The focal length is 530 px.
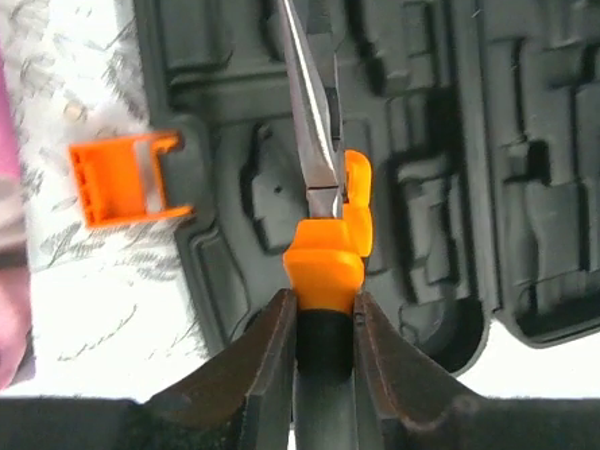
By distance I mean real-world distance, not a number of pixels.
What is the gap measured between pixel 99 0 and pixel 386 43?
0.12m

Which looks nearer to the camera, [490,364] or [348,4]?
[348,4]

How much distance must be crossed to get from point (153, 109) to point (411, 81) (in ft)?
0.39

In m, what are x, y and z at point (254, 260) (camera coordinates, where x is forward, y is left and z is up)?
(0.244, 0.021, -0.017)

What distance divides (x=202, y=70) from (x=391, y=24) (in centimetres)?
8.7

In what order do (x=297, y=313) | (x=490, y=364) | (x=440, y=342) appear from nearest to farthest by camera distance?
(x=297, y=313)
(x=440, y=342)
(x=490, y=364)

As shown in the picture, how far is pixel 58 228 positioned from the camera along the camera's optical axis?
0.23 meters

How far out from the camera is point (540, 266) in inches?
11.62

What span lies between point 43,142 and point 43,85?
0.076 feet

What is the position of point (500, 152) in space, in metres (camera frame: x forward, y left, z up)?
(0.267, -0.105, 0.038)

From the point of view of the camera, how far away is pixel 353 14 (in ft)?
0.77

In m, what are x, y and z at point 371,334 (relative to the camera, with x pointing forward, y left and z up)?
(0.105, -0.015, -0.022)

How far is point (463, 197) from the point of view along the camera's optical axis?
25.7 centimetres

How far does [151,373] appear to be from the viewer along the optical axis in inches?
10.06

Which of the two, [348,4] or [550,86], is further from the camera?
[550,86]

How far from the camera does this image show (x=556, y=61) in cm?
27.9

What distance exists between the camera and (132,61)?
23.3cm

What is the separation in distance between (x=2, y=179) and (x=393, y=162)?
0.17 metres

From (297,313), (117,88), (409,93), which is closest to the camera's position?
(297,313)

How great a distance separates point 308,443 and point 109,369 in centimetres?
14.5

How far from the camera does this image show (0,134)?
0.21 metres

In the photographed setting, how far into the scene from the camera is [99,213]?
228mm

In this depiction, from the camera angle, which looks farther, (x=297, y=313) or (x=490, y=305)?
(x=490, y=305)
